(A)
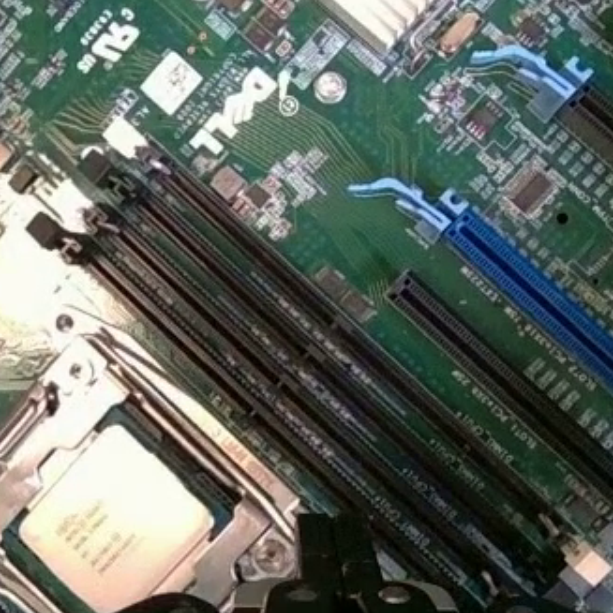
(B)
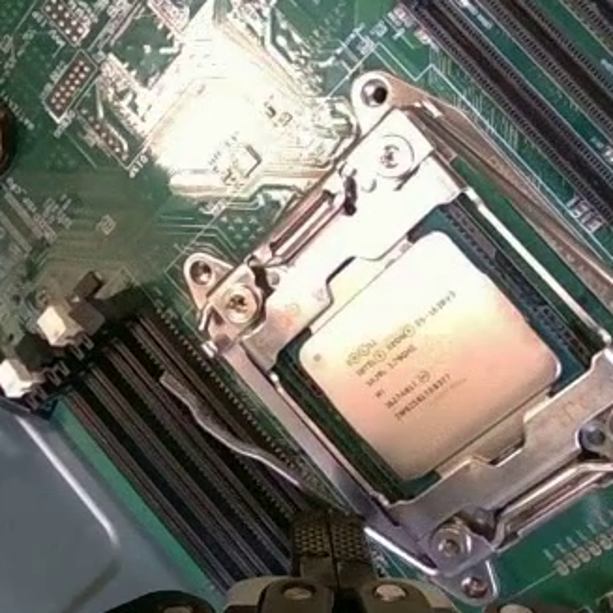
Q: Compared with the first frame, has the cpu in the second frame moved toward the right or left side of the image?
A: right
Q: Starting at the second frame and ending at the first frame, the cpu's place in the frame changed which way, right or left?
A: left
